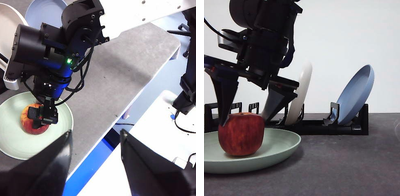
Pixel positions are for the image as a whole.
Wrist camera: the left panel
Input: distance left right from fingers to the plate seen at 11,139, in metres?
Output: Left: 0.211 m
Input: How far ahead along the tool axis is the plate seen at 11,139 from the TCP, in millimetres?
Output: 294 mm
